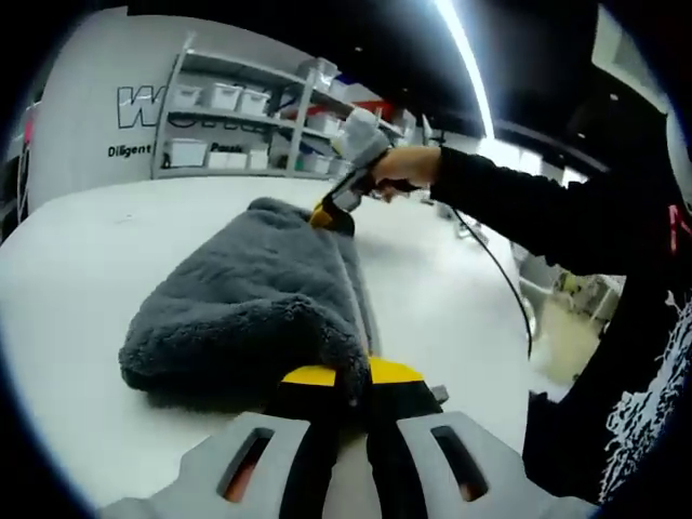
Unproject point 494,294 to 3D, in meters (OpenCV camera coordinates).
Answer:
(0.228, 0.056, 0.304)

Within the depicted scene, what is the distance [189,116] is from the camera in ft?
5.279

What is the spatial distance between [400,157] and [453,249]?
0.308 m

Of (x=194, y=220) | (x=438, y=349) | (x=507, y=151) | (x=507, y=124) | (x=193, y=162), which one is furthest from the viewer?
(x=507, y=151)

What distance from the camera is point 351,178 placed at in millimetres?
308

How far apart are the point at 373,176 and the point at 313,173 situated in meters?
2.815

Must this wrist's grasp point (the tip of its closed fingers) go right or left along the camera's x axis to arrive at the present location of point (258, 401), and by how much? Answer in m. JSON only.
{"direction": "left", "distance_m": 0.045}

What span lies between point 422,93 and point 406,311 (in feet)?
16.185

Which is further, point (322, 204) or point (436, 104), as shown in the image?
point (436, 104)

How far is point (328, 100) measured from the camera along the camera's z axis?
2.554 m

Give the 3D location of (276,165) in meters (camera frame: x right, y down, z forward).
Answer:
(-1.030, -1.315, 2.933)

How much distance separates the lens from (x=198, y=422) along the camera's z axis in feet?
0.240

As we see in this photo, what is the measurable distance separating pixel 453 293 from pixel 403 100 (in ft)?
17.356

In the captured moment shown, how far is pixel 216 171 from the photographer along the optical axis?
1.910m

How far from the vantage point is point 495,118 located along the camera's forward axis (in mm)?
3445

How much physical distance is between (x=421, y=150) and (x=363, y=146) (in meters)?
0.082

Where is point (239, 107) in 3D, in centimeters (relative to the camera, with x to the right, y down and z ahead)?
(-104.3, -144.1, 164.2)

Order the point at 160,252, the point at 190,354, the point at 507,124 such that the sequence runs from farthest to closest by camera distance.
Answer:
the point at 507,124 → the point at 160,252 → the point at 190,354

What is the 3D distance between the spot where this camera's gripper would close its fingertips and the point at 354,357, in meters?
0.033

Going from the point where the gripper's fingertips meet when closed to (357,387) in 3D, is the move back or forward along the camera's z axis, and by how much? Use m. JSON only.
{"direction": "back", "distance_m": 0.034}

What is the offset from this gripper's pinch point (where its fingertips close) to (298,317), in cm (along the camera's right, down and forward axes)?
(-1.9, -2.6, -3.1)

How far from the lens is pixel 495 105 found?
298.4cm

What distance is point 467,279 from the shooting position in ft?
1.103

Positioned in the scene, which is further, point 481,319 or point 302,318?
point 481,319

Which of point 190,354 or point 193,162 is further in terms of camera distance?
point 193,162

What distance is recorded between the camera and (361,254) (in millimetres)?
337

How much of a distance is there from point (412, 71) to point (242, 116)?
2.939 metres
